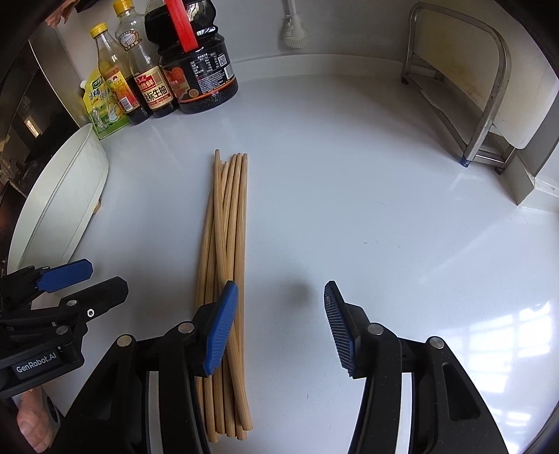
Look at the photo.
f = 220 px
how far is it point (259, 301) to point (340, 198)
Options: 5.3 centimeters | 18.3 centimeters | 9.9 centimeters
9.9 centimeters
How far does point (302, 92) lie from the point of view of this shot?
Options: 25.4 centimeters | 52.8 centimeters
25.4 centimeters
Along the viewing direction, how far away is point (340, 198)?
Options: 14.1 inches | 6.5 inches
6.5 inches
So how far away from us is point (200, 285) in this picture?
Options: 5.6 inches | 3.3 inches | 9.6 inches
5.6 inches
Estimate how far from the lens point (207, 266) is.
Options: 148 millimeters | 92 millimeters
148 millimeters
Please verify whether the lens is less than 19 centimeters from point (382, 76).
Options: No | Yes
No
